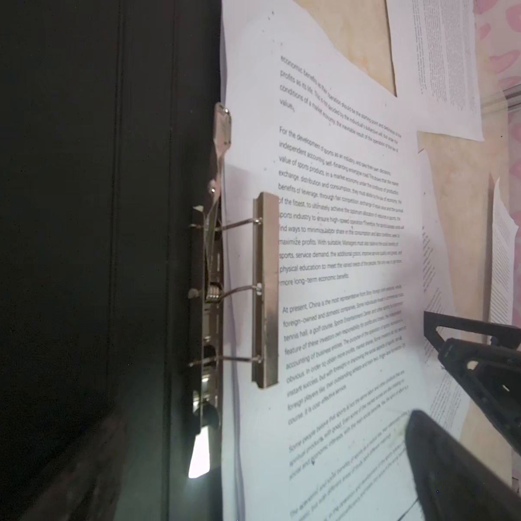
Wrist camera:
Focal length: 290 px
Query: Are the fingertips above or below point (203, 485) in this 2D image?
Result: above
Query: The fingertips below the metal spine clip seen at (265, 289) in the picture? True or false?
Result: true
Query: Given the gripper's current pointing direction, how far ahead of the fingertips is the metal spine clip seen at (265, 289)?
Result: 4 cm
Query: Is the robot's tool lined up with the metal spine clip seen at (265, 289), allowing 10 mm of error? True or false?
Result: false
